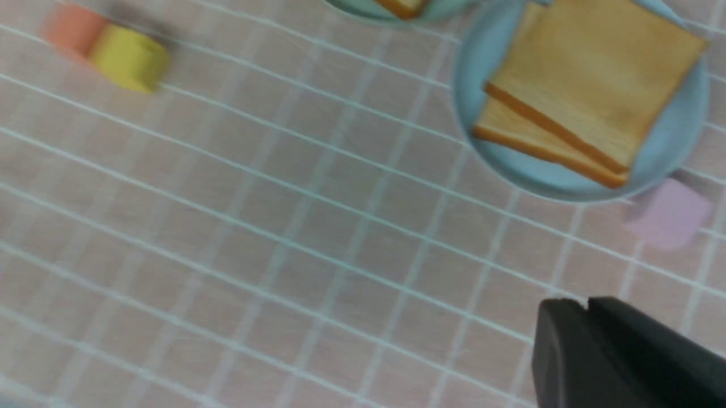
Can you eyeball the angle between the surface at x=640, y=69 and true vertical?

87 degrees

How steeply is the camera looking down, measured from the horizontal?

74 degrees

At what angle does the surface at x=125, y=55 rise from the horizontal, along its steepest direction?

7 degrees

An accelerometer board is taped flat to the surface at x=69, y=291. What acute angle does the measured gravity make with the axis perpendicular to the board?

0 degrees

